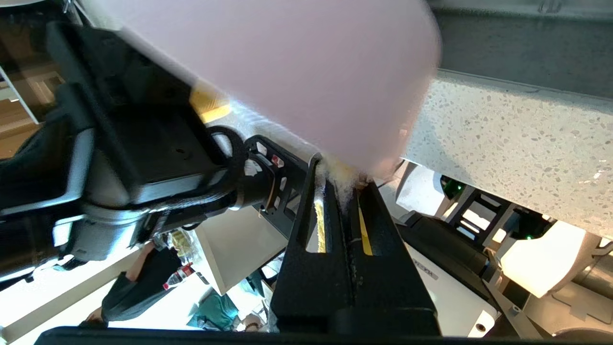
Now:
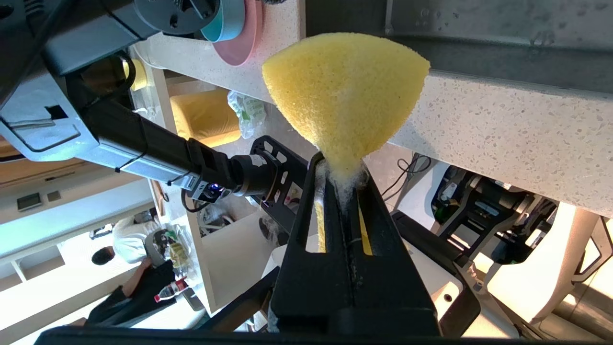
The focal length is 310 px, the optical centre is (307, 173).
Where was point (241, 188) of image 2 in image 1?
[237, 201]
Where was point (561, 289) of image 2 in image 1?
[580, 263]
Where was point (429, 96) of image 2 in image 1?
[465, 111]
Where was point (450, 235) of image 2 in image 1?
[462, 216]
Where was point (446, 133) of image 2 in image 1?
[487, 157]
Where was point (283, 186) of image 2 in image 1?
[283, 193]
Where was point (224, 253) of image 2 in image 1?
[228, 234]
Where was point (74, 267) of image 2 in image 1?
hidden
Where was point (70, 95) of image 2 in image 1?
out of view
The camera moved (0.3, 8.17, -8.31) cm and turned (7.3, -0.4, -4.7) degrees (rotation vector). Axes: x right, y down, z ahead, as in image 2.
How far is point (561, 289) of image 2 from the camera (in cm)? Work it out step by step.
Match in image 1: (580, 263)
Lens distortion: small
Without the rotation = (580, 263) rotated by (-7.3, 0.4, 4.7) degrees = (588, 332)
Shift in y = 332 − 289 = 43 px
Pixels from centre = 332 − 173 = 159 px
Depth = (focal length × move down − pixels from centre × move ahead) ÷ shift = (310 × 8.17 − 159 × (-8.31)) ÷ 43 = (2532.7 − (-1321.29)) ÷ 43 = 3853.99 ÷ 43 = 89.6 cm
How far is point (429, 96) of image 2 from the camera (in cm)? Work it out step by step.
Match in image 1: (465, 111)
Lens distortion: small
Without the rotation = (465, 111) rotated by (-7.3, 0.4, 4.7) degrees = (468, 164)
Shift in y = 164 − 96 = 68 px
Pixels from centre = 164 − 173 = -9 px
Depth = (focal length × move down − pixels from centre × move ahead) ÷ shift = (310 × 8.17 − (-9) × (-8.31)) ÷ 68 = (2532.7 − 74.79) ÷ 68 = 2457.91 ÷ 68 = 36.1 cm
